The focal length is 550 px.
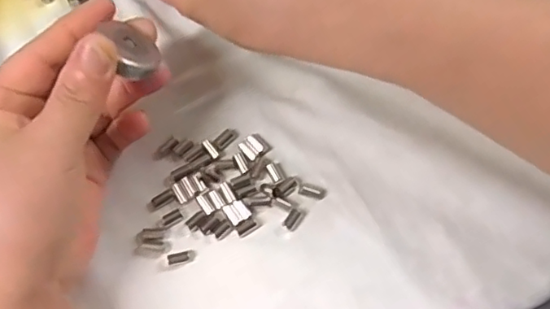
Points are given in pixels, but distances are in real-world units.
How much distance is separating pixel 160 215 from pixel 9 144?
0.086 m

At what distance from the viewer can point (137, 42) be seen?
234 mm

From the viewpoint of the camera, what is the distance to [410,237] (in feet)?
0.916

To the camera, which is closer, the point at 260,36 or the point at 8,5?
the point at 260,36

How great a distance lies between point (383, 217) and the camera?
281 millimetres

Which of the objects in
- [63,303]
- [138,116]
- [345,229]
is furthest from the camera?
[345,229]

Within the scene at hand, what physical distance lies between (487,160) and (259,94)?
11.8cm

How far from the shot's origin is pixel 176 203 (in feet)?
0.900

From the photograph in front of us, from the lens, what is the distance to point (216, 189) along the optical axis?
27.7 cm

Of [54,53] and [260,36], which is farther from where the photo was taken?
[260,36]

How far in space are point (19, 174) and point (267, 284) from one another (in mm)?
127

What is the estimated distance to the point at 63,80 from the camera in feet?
0.691

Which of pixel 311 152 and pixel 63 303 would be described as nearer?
pixel 63 303

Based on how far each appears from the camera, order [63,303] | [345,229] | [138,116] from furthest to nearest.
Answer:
[345,229] → [138,116] → [63,303]

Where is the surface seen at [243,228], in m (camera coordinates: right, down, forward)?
(-0.016, 0.037, 0.272)

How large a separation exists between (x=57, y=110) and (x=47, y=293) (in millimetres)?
74

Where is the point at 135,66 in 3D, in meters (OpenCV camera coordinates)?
(-0.058, -0.036, 0.226)

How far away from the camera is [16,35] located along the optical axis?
0.297m

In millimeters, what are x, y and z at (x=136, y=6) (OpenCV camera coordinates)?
(-78, -83, 308)

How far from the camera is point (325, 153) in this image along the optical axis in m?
0.288

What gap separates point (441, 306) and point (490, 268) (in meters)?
0.031

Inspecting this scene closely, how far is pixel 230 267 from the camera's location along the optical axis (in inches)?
10.54

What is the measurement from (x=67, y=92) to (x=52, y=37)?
0.033 m
